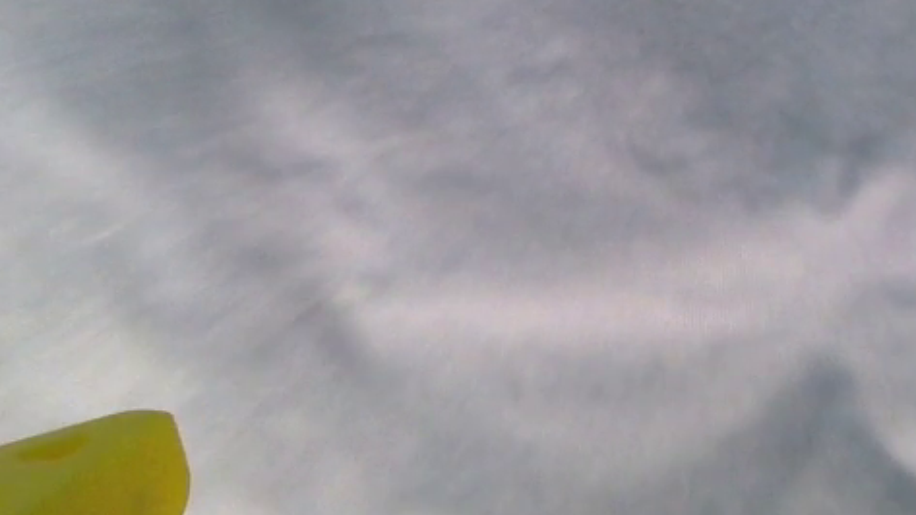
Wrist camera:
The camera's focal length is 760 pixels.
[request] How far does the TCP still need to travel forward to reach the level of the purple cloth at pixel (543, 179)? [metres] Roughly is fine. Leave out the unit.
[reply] 0.07
